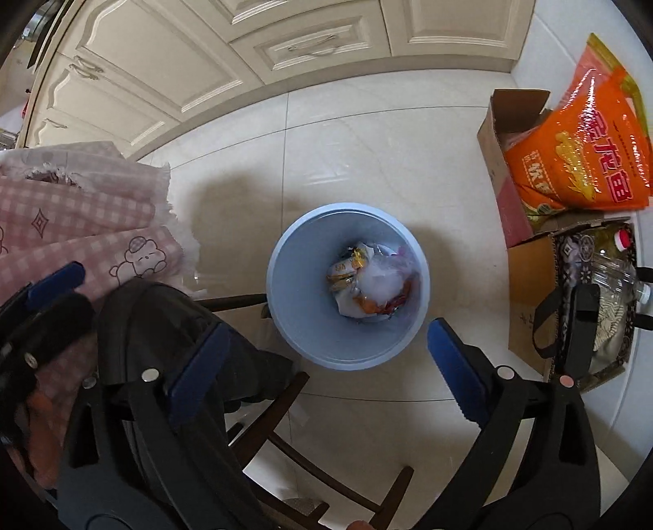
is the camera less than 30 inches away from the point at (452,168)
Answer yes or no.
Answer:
yes
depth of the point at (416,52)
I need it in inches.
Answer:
That's 20.6 inches.
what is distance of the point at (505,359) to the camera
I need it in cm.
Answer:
Around 49.1 centimeters.
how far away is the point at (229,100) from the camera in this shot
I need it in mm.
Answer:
Somewhere near 736 millimeters.
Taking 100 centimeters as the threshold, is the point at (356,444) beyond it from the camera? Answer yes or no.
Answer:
no
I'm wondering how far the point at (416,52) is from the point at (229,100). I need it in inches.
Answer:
Approximately 25.4 inches.
